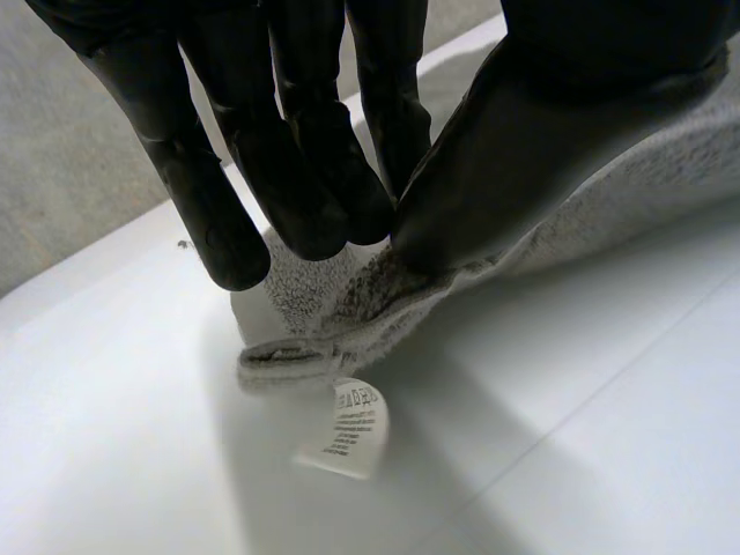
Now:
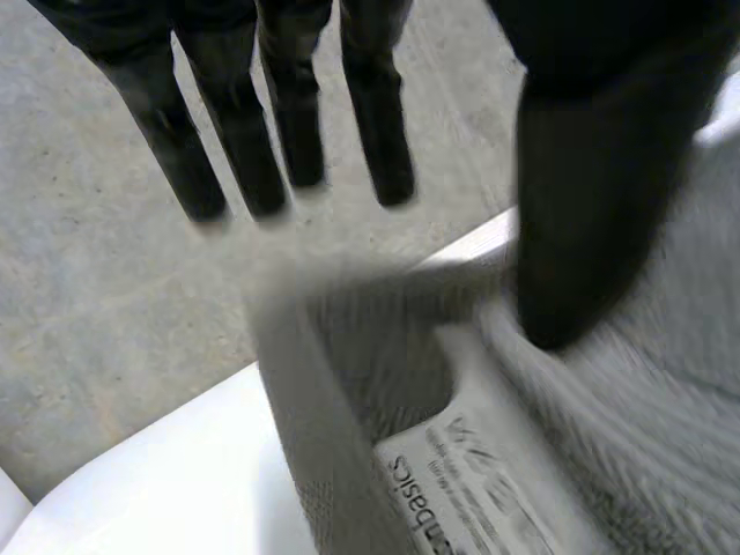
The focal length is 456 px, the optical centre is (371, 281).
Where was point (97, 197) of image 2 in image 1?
out of view
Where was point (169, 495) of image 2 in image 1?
[106, 286]
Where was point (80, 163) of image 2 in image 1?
out of view
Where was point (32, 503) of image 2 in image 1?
out of view
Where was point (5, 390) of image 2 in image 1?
out of view
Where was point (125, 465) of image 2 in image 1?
[62, 278]
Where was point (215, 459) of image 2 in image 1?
[139, 263]
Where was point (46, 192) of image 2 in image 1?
out of view
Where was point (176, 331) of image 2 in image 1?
[90, 173]
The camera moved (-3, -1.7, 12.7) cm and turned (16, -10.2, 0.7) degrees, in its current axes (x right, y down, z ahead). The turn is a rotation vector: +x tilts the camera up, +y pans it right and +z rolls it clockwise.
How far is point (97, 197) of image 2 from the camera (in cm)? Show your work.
Match in image 1: out of view, so can't triangulate
Estimated depth ≈ 41.7 cm
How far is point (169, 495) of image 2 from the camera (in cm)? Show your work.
Match in image 1: (106, 286)
Lens distortion: small
With the camera's turn undone = (106, 286) rotated by (-16, 10.2, -0.7) degrees = (198, 414)
Shift in y = 414 − 495 = -81 px
Pixels from centre = 414 − 281 = 133 px
Depth = (focal length × move down − pixels from centre × move ahead) / shift = (456 × (-1.7) − 133 × 12.7) / (-81) = (-775.2 − 1689.1) / (-81) = -2464.3 / (-81) = 30.4 cm
